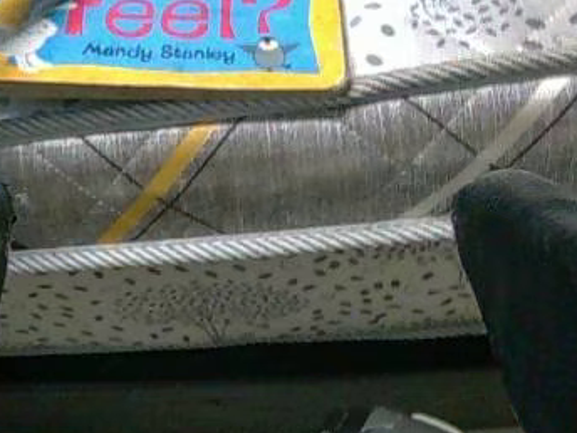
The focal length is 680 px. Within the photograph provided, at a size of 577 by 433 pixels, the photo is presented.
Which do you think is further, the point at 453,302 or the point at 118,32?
the point at 453,302

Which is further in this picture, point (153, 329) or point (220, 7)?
point (153, 329)

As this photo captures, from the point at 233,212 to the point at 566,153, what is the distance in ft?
0.468

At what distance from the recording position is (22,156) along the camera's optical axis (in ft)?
0.991

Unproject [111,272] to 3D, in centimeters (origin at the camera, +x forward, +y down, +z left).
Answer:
(34.9, 2.9, 9.2)

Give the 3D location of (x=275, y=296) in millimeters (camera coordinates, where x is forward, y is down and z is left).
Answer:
(375, 42, 8)

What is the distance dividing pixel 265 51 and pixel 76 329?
8.55 inches

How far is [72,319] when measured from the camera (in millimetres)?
397

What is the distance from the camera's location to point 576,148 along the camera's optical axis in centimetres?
29.9

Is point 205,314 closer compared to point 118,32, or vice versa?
point 118,32

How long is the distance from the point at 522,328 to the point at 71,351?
0.405 metres

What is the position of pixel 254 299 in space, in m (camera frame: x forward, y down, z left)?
(0.379, 0.045, 0.020)

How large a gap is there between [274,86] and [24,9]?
12.5cm

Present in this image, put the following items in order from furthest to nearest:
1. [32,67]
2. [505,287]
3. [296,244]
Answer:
1. [296,244]
2. [32,67]
3. [505,287]

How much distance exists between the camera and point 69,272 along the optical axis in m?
0.348

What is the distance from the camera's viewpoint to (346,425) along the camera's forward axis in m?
0.315

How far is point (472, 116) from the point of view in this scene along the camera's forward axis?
0.962ft

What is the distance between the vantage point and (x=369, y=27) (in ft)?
1.024

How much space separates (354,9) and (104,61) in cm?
11.9

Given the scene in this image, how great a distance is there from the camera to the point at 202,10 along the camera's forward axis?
309 mm

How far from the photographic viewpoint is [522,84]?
11.41 inches

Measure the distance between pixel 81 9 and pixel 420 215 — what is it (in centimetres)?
18.3

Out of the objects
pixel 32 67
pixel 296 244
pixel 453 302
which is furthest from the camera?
pixel 453 302
